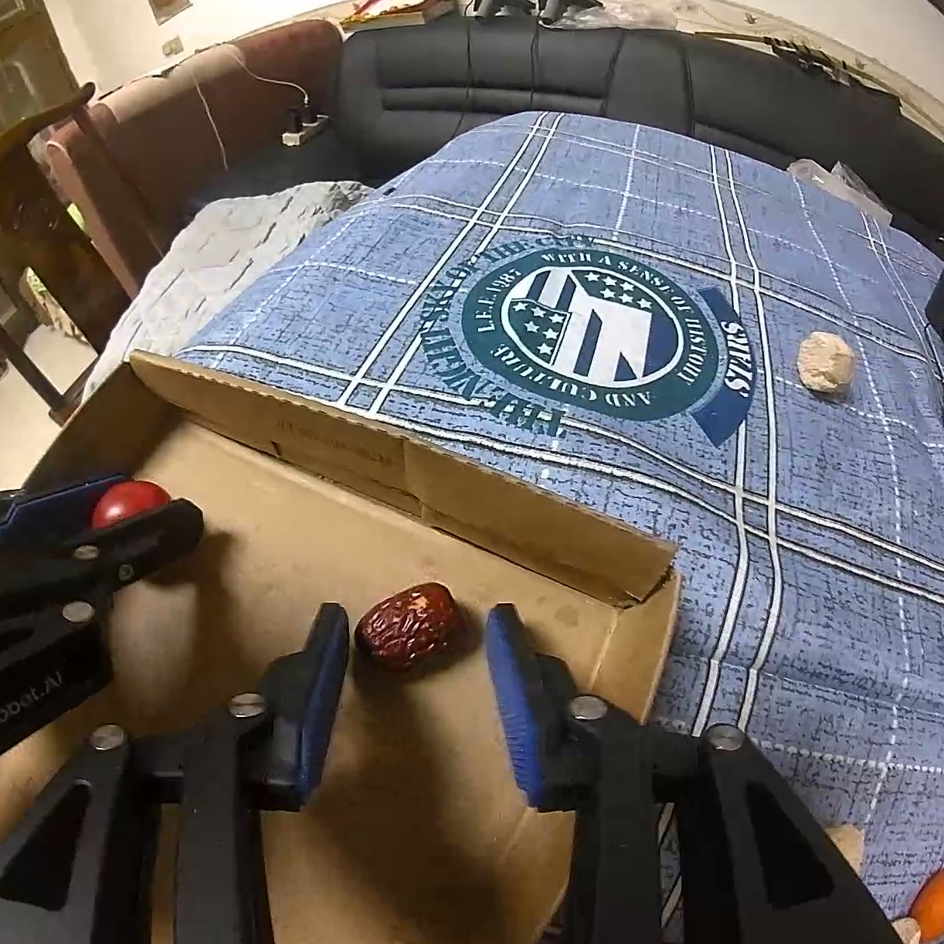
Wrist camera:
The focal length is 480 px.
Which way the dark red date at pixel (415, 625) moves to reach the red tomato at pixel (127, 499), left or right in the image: left.
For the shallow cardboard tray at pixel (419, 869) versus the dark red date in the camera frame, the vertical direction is down.
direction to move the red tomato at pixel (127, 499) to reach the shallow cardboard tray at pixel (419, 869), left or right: right
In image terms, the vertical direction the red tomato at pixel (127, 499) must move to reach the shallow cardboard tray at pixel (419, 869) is down.
